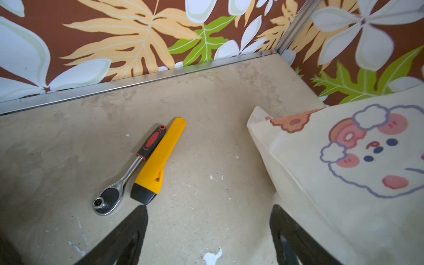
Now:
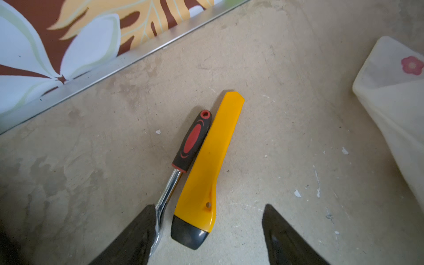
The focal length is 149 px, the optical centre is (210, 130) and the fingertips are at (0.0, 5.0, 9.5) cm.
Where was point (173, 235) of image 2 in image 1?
[132, 196]
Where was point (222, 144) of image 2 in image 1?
[170, 144]
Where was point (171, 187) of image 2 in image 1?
[133, 168]
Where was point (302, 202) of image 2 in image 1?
[213, 182]
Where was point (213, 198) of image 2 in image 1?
[161, 175]
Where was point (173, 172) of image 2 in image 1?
[136, 159]
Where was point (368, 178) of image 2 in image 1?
[247, 171]
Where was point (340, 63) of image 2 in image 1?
[239, 113]
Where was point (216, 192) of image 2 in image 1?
[163, 173]
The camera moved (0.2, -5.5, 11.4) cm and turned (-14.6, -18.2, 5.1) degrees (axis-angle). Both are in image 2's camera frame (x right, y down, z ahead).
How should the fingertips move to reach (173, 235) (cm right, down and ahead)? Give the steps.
Match in image 1: (132, 196)
Lens distortion: small
With the camera's turn undone = (132, 196) rotated by (14.6, 18.2, -5.1) degrees = (192, 154)
Parallax in y = 154 - 235 = -81 px
Pixels from centre = 154 - 130 = 24 px
Depth = (focal length * move down - pixels from centre * move ahead) / parallax = (149 * (-5.5) - 24 * 11.4) / (-81) = (-819.5 - 273.6) / (-81) = -1093.1 / (-81) = 13.5 cm
Right of the camera ≈ -3.4 cm
Down from the camera ≈ 9.0 cm
From the fingertips = (right, down, depth) - fingertips = (-3.4, 9.0, 13.5) - (0.0, 5.0, 9.5) = (-3.4, 4.0, 4.0) cm
Would closing now pinch that exact spot? no
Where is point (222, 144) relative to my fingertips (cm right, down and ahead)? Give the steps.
Match in image 1: (170, 144)
Lens distortion: small
With the camera's turn undone = (170, 144) rotated by (14.6, 18.2, -5.1) degrees = (218, 107)
Parallax in y = 107 - 144 = -37 px
Pixels from centre = 107 - 130 = -23 px
Depth = (focal length * move down - pixels from centre * move ahead) / parallax = (149 * (-5.5) - (-23) * 11.4) / (-37) = (-819.5 - (-262.2)) / (-37) = -557.3 / (-37) = 15.1 cm
Right of the camera = (x - centre x) * depth / focal length = (222 - 210) * 15.1 / 149 = 1.2 cm
Down from the camera = (y - centre y) * depth / focal length = (144 - 130) * 15.1 / 149 = 1.4 cm
From the fingertips = (right, down, depth) - fingertips = (1.2, 1.4, 15.1) - (0.0, 5.0, 9.5) = (1.2, -3.6, 5.6) cm
Would closing now pinch that exact spot? no
